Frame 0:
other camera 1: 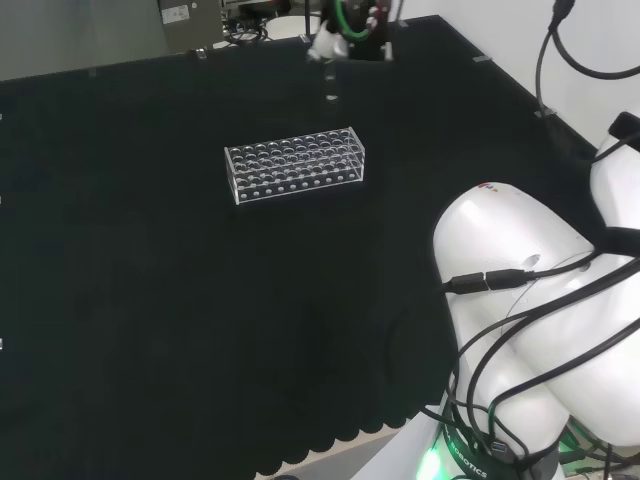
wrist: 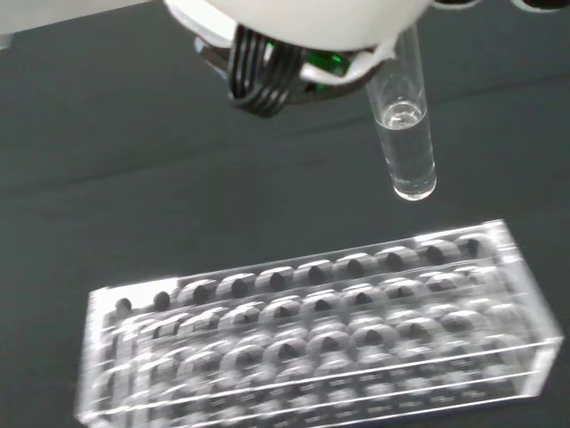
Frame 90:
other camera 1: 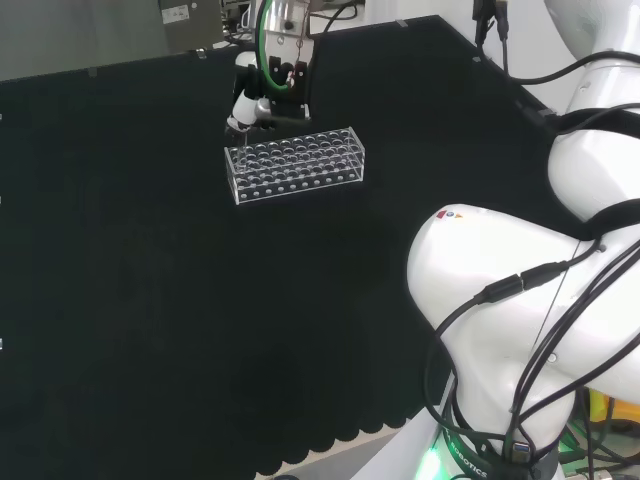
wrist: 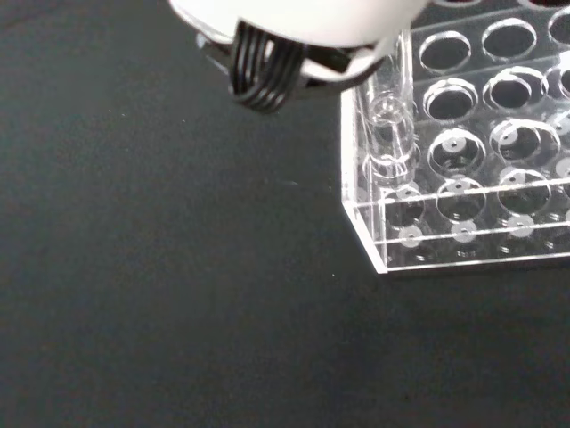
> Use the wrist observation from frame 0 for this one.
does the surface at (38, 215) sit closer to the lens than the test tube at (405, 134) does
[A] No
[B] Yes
A
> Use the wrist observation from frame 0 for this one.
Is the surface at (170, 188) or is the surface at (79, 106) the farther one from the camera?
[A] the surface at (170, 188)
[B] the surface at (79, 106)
B
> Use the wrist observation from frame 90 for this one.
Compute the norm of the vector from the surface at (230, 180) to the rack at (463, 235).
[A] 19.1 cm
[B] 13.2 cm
B
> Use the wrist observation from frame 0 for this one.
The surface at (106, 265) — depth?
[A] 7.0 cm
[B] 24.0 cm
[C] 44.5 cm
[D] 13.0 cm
C
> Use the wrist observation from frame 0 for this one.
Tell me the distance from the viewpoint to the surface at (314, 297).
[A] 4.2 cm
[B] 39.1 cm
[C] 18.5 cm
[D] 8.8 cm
B
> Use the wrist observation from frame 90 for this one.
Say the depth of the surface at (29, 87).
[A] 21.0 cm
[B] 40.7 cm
B
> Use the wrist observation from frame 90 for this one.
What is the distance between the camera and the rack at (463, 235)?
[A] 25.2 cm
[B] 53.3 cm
A
